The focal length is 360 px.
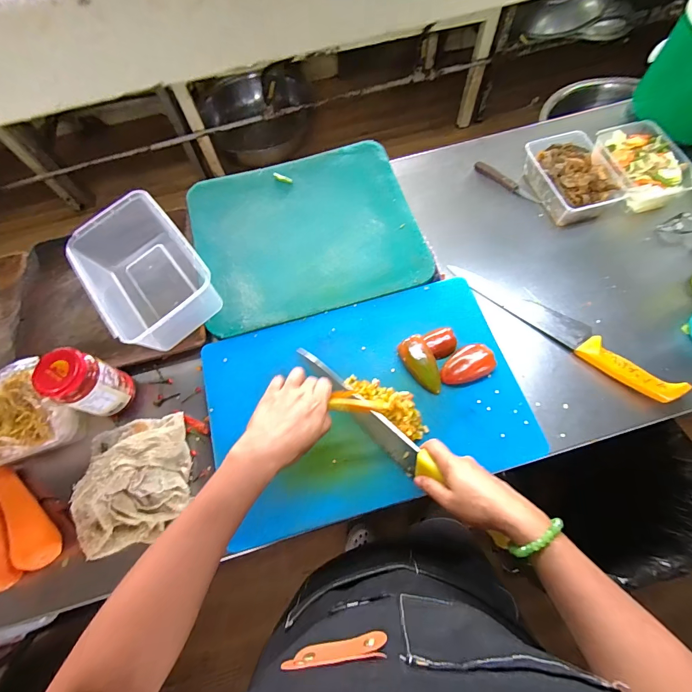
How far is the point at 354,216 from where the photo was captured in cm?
64.3

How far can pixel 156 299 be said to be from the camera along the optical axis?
2.061 ft

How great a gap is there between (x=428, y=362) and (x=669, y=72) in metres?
0.728

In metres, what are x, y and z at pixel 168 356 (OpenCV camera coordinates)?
(-0.288, 0.017, 0.579)

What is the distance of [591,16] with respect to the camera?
154.1 centimetres

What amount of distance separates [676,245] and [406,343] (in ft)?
1.720

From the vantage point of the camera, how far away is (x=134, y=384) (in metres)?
0.554

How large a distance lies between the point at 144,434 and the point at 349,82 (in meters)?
2.105

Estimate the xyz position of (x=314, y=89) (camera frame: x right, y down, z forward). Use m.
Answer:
(-0.172, -1.381, 1.921)

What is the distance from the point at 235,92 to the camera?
186.3cm

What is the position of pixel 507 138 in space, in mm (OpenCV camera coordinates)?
(318, -409, 704)

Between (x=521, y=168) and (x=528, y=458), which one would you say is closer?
(x=528, y=458)

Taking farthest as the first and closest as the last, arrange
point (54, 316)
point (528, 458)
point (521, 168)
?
point (521, 168)
point (54, 316)
point (528, 458)

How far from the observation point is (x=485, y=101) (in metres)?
1.808

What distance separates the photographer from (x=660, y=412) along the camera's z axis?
50.0 cm

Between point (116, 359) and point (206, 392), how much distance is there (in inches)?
7.05

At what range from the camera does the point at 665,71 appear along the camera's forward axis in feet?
2.186

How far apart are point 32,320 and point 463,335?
72.3cm

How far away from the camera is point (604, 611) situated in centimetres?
29.1

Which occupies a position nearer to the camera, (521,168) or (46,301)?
(46,301)

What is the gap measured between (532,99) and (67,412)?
2368 millimetres

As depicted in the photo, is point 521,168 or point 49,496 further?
point 521,168

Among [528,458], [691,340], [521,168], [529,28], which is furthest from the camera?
[529,28]
